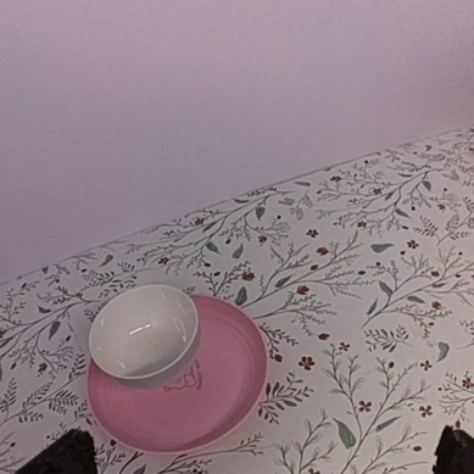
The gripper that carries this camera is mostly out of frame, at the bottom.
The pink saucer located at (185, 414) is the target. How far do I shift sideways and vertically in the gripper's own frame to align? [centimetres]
Left by 8.0cm, down by 23.2cm

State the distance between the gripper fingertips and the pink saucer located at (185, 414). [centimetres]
Roughly 32.8cm

